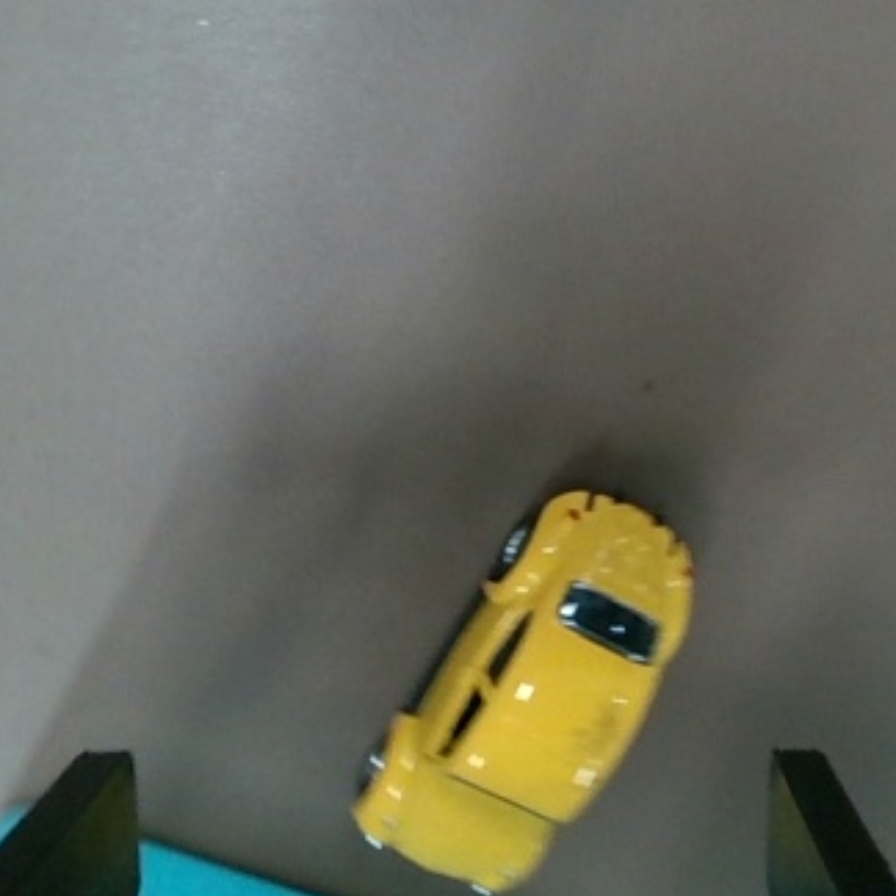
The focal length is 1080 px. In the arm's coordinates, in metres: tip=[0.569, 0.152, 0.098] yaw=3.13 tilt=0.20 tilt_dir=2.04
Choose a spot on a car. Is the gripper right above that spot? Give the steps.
Car: at (537, 684)
Going straight down, the gripper lands at: (441, 521)
Offset right in the picture ≈ 0.018 m
Offset up in the picture ≈ -0.023 m
Picture right, in the arm's axes = (cos(yaw), sin(yaw)) = (cos(3.13), sin(3.13)) = (-1.000, 0.012)
Picture up, in the arm's axes = (-sin(yaw), cos(yaw)) = (-0.012, -1.000)
Move = offset right × picture right + offset up × picture up = 0.018 × (-1.000, 0.012) + (-0.023) × (-0.012, -1.000) = (-0.018, 0.023) m
Goal = tip + move = (0.569, 0.152) + (-0.018, 0.023) = (0.551, 0.175) m
Distance to move = √((-0.018)² + 0.023²) = 0.029 m
Lined up (within 0.02 m)? 0.029 ≥ 0.02, so no
